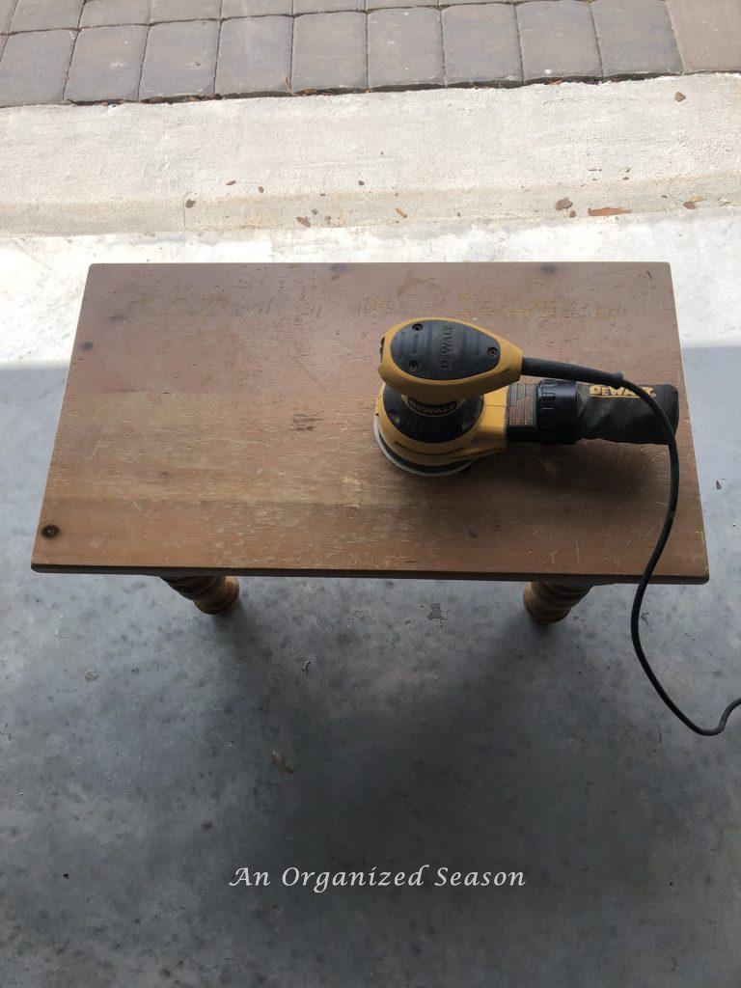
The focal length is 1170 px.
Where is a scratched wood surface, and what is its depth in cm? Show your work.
Location: (299, 447)
Edge pixels: (63, 422), (690, 432)
Span in pixels = √((690 − 63)² + (432 − 422)²) = 627 px
Physical span ≈ 61.5 cm
Distance = focal length × physical span / span in pixels = 1170 × 61.5 / 627 = 114.8 cm
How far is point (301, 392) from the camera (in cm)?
116.5
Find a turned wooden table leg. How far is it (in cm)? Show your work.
Location: (207, 591)
Edge pixels: (162, 578), (238, 598)
Span in pixels = √((238 − 162)² + (598 − 578)²) = 79 px
Physical span ≈ 9.2 cm
Distance = focal length × physical span / span in pixels = 1170 × 9.2 / 79 = 136.3 cm
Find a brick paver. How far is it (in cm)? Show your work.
Location: (329, 52)
Edge pixels: (319, 91), (340, 13)
Span in pixels = √((340 − 319)² + (91 − 13)²) = 81 px
Physical span ≈ 12.4 cm
Distance = focal length × physical span / span in pixels = 1170 × 12.4 / 81 = 179.1 cm
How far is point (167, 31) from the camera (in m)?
1.828
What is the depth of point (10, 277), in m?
1.663
